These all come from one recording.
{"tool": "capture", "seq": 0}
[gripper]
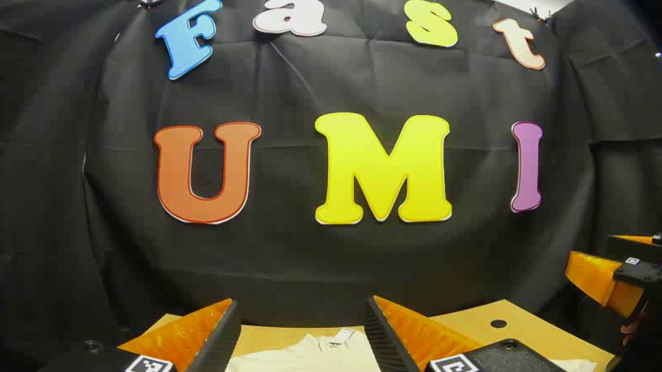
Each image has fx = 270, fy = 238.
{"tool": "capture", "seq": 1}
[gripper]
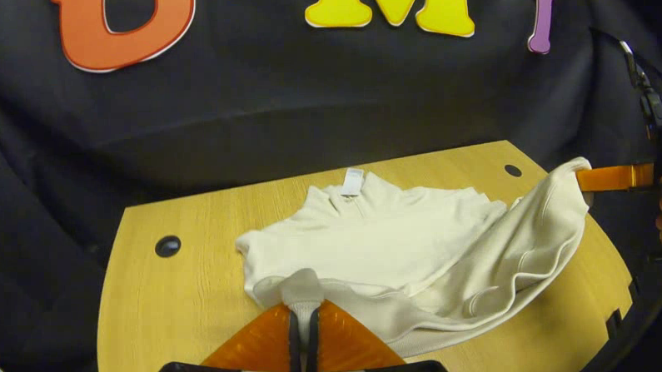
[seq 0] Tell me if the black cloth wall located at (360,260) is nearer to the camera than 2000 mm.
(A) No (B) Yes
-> (B) Yes
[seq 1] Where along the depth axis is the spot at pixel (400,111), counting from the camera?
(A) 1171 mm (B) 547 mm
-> (B) 547 mm
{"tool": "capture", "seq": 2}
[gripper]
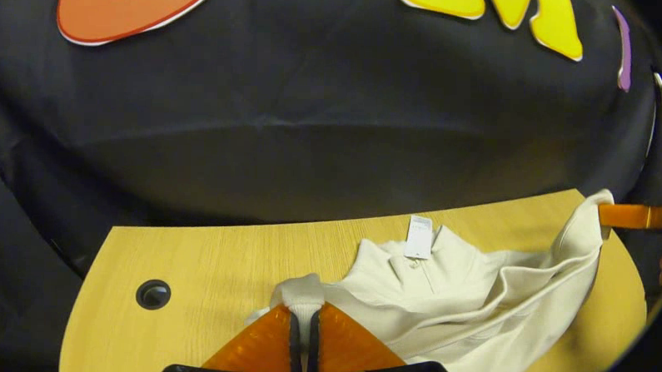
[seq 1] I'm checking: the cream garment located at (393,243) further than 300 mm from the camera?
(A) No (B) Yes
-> (B) Yes
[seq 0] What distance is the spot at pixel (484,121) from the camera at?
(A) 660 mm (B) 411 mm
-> (A) 660 mm
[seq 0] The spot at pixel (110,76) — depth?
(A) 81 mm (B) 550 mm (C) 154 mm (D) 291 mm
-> (B) 550 mm
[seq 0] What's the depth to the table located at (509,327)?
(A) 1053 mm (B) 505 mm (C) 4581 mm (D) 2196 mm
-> (B) 505 mm
